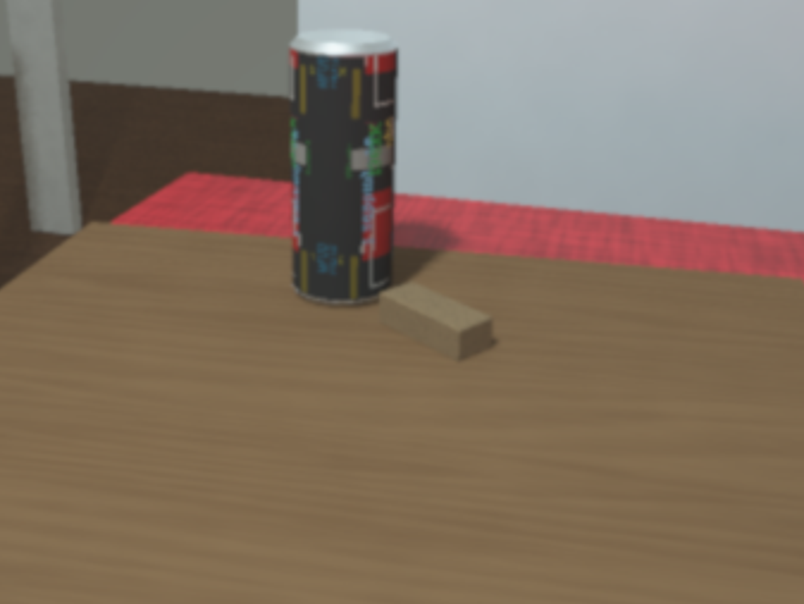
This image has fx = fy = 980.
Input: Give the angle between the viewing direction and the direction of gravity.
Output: 66 deg
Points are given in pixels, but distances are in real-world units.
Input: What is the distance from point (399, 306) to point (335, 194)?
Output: 63 mm
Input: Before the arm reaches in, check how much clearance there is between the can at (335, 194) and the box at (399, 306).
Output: 17 mm
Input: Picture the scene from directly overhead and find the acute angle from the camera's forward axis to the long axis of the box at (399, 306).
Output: 43 deg
